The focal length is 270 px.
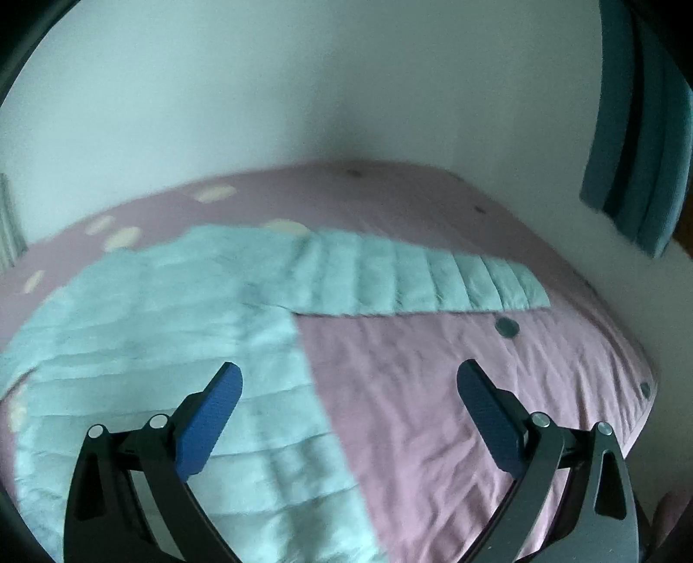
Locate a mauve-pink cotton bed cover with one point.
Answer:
(455, 412)

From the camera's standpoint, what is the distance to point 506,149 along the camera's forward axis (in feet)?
2.004

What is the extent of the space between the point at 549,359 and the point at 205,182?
0.892 meters

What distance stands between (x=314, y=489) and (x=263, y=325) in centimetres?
18.2

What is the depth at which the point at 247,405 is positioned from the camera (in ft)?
0.705

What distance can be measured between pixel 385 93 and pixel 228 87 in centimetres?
48.2

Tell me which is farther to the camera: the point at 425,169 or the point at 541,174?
the point at 425,169

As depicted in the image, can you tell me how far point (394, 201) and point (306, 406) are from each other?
0.504 m

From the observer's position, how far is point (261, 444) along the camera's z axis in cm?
18.6

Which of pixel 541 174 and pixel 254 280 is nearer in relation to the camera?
pixel 254 280

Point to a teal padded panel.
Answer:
(641, 130)

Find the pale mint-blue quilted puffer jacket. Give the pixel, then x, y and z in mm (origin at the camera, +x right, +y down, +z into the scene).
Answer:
(143, 329), at (-262, 47, 260)

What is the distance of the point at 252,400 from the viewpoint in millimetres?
220

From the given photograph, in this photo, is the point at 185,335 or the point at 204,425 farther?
the point at 185,335

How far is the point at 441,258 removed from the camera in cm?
41.7

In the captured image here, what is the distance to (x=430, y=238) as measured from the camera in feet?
1.560

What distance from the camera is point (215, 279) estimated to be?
0.346m

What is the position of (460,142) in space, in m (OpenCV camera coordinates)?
(0.404, -0.550, 0.805)

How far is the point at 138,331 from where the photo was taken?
256mm

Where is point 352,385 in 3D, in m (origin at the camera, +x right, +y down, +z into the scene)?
(0.003, 0.092, 0.254)
